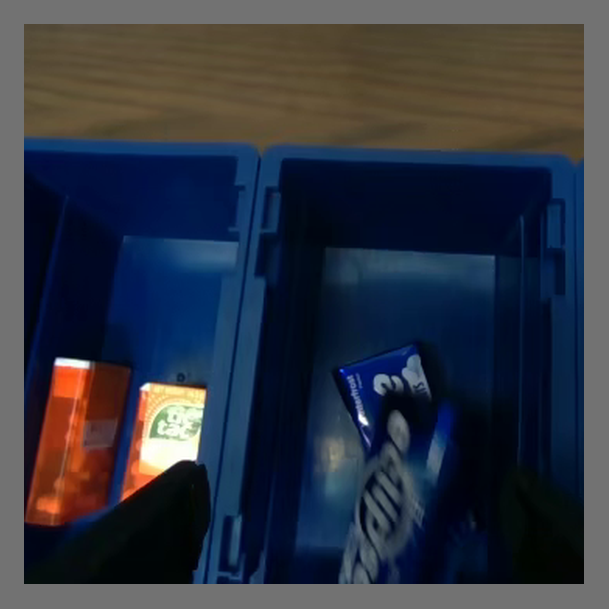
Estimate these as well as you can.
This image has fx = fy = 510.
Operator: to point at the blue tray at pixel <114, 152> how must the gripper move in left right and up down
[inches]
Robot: left 3.4; up 1.5
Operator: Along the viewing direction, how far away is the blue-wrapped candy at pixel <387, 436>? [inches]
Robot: 7.2
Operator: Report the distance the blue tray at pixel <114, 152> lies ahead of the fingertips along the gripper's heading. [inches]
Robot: 4.1
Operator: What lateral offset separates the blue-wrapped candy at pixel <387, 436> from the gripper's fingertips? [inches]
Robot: right 0.3
